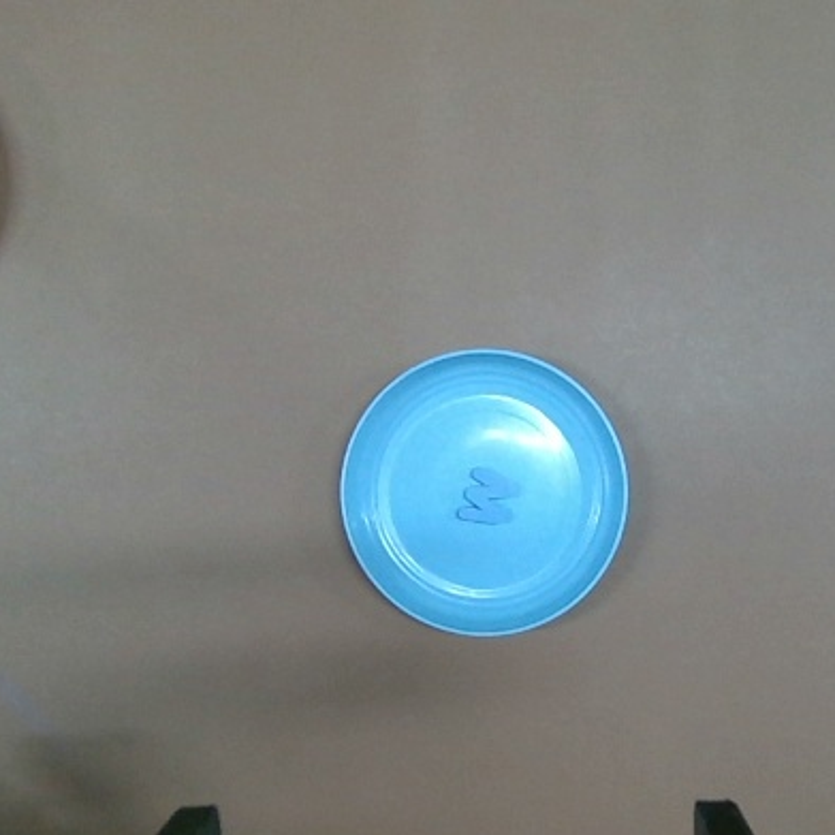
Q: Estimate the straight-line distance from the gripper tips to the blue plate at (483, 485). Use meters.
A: 0.428
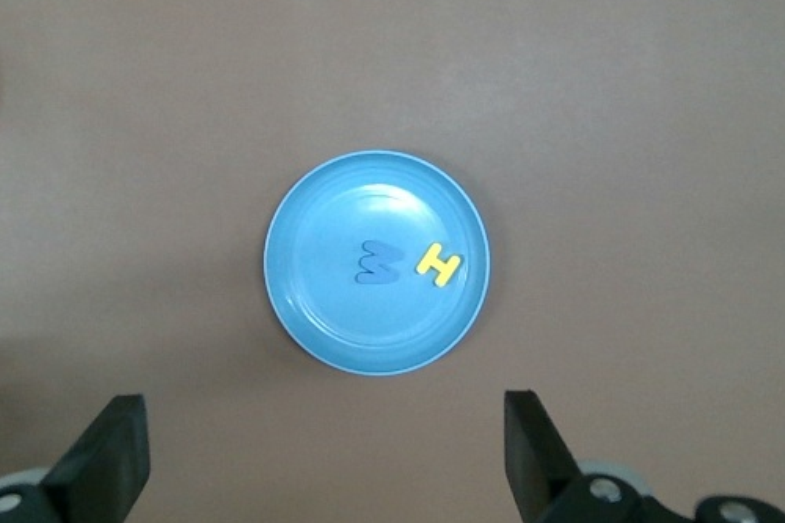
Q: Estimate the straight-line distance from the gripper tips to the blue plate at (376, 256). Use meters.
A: 0.384
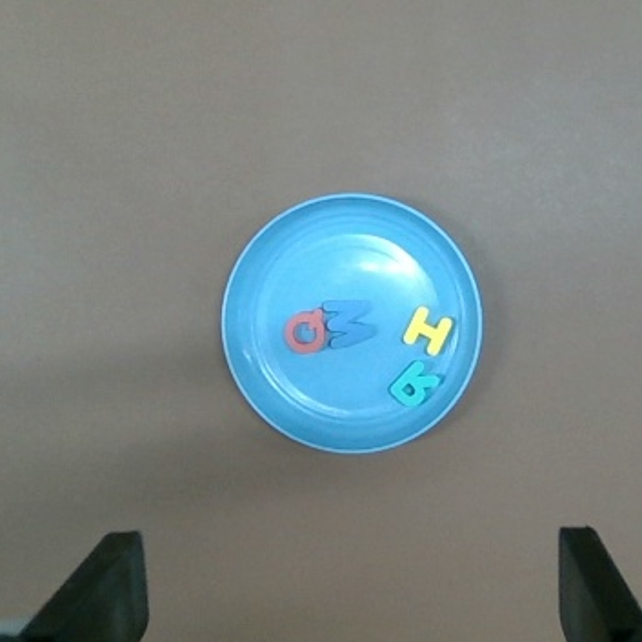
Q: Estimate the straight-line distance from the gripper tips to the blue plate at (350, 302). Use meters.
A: 0.388
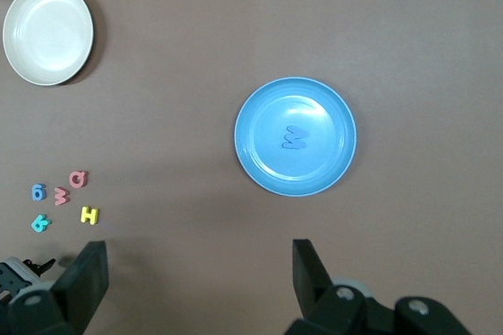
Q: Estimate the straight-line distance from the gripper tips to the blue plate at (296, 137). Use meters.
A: 0.449
